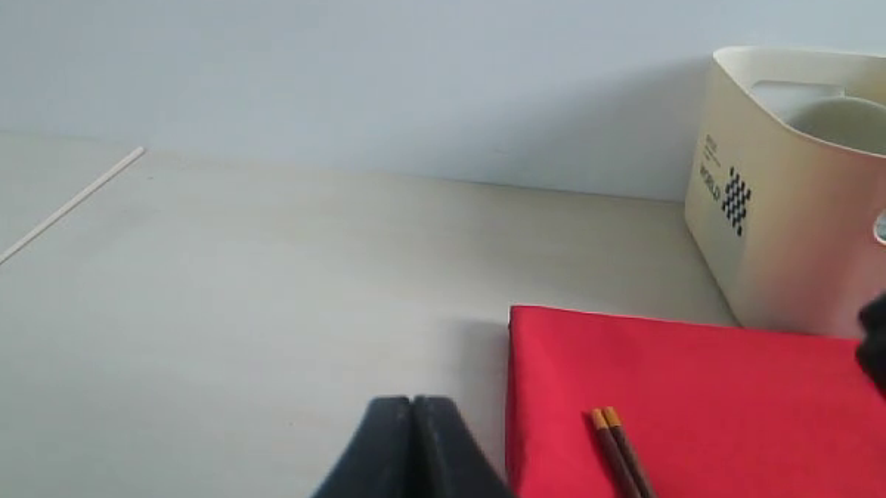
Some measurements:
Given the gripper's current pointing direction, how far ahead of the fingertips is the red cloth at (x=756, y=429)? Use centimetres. 23.9
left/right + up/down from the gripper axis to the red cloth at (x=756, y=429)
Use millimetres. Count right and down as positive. 186, 156
